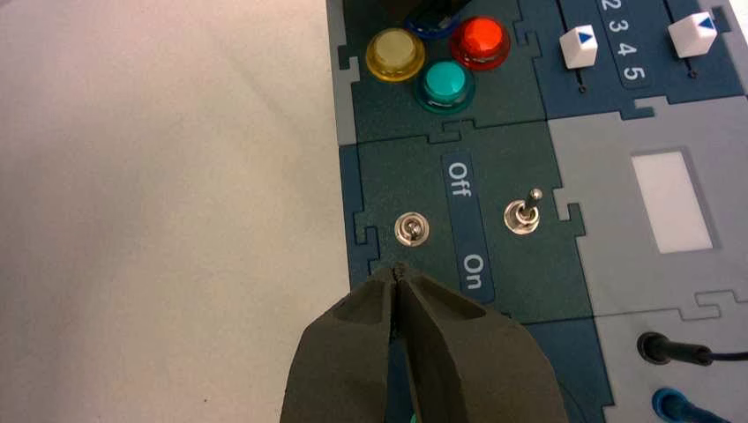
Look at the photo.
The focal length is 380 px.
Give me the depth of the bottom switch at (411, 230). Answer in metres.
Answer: 0.186
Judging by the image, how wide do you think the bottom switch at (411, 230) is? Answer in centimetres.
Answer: 1.7
